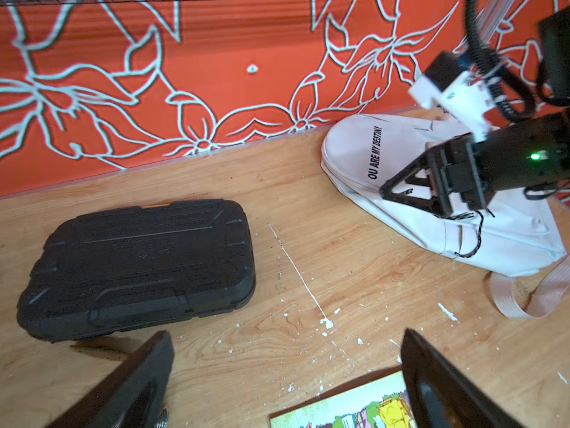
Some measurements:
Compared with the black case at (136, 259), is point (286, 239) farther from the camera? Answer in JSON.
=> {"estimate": true}
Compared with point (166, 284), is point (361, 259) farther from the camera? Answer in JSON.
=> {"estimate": true}
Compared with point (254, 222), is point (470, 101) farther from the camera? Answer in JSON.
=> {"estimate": false}
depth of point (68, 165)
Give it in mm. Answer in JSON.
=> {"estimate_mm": 430}
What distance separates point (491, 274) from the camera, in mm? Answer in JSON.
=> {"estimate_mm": 382}
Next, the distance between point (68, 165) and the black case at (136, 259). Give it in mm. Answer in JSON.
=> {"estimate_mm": 291}
